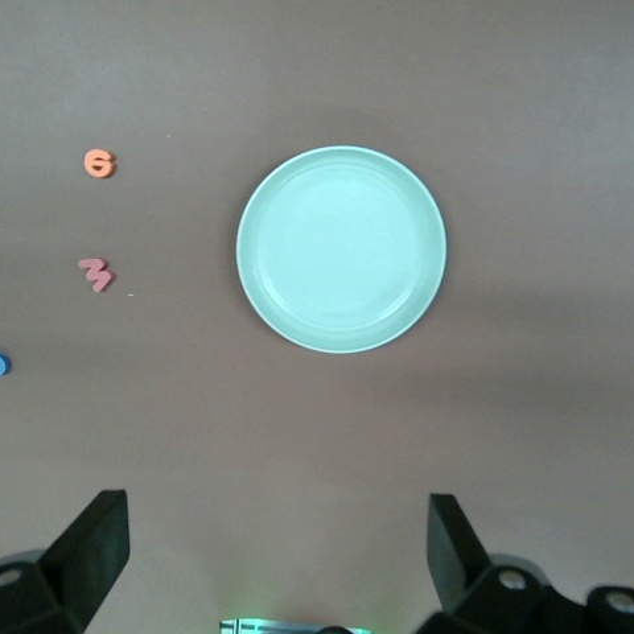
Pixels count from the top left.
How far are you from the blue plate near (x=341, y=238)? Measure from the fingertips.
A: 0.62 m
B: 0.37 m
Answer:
B
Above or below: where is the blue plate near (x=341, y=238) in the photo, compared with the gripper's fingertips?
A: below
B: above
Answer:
B
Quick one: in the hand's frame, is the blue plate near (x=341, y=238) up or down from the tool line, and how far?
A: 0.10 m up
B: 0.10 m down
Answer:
A
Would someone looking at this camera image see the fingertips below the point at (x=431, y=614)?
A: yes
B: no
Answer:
B
